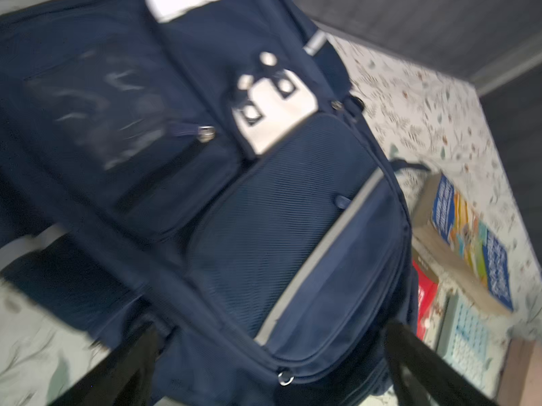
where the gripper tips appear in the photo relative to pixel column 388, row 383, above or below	Above.
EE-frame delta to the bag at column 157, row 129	9.4 cm left, 5.3 cm up, 14.3 cm forward.
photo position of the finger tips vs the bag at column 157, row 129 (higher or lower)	Lower.
